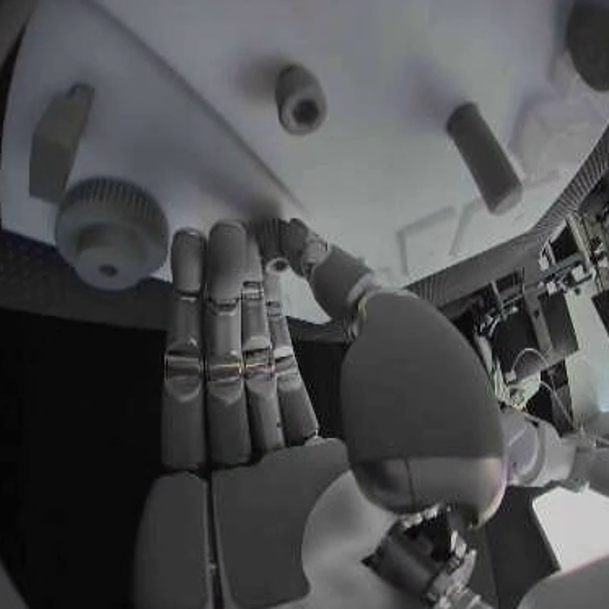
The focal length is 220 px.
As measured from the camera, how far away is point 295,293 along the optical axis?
234 mm

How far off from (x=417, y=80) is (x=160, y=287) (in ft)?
0.629

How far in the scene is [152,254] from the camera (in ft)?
0.317

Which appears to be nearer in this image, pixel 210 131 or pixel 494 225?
pixel 210 131

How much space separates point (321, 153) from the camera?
0.261 feet

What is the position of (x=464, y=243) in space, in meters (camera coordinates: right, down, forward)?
(0.188, -0.060, 0.212)

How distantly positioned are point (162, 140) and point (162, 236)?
0.042 meters

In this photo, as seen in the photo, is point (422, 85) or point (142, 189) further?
point (142, 189)

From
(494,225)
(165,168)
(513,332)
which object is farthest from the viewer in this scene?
(513,332)

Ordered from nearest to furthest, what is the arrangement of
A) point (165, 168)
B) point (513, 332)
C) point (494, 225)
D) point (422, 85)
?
point (422, 85)
point (165, 168)
point (494, 225)
point (513, 332)

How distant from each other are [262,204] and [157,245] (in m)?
0.058

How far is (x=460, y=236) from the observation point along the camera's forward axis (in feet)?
0.631

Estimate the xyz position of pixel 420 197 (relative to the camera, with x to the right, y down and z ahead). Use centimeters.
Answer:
(7.5, -5.7, 12.4)

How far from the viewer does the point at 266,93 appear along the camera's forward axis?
2.14 inches

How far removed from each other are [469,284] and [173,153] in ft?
2.000

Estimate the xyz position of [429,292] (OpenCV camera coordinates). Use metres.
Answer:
(0.260, -0.022, 0.412)

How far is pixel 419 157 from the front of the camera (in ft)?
0.291

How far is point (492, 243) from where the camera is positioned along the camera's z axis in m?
0.234

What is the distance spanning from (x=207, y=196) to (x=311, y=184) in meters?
0.051

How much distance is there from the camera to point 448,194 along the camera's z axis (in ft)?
0.414

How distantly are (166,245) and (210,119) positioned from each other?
2.48 inches

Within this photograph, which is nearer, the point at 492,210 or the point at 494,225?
the point at 492,210

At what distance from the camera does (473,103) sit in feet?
0.197
